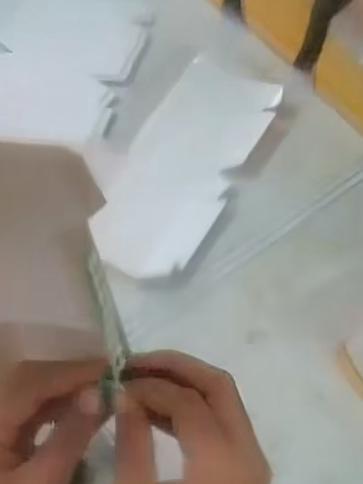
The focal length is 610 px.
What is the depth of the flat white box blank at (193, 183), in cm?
72.1
